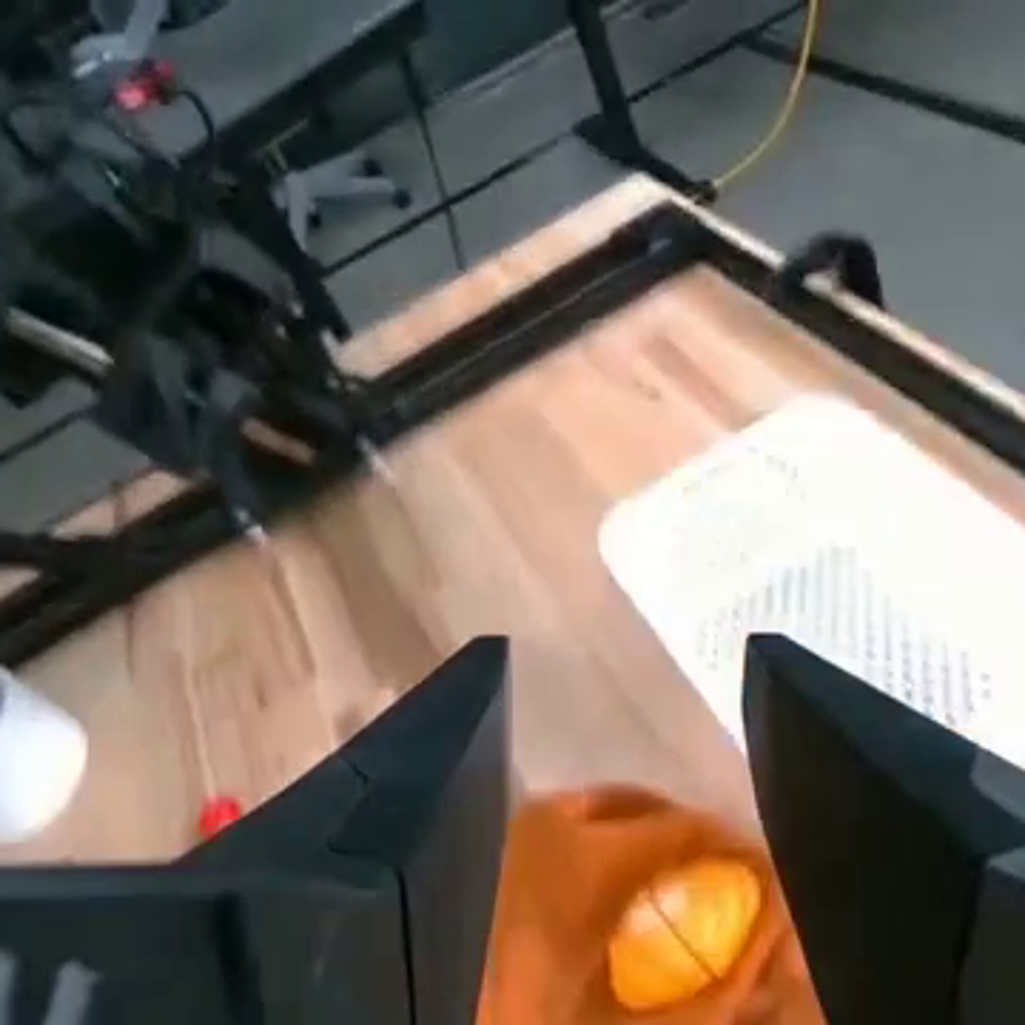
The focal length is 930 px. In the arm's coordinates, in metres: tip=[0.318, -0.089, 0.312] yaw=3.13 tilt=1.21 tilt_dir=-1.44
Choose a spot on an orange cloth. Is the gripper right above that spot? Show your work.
Orange cloth: at (602, 838)
Where the gripper would land: below the picture
Offset right in the picture: about -0.091 m
Offset up in the picture: about 0.131 m
Picture right, in the arm's axes = (cos(yaw), sin(yaw)) = (cos(3.13), sin(3.13)) = (-1.000, 0.012)
Picture up, in the arm's axes = (-sin(yaw), cos(yaw)) = (-0.012, -1.000)
Move = offset right * picture right + offset up * picture up = -0.091 * (-1.000, 0.012) + 0.131 * (-0.012, -1.000) = (0.089, -0.132) m
New position = tip + move = (0.318, -0.089) + (0.089, -0.132) = (0.407, -0.221) m
Distance to move = sqrt(0.089^2 + (-0.132)^2) = 0.159 m
Lined up (within 0.02 m)? 0.159 >= 0.02, so no
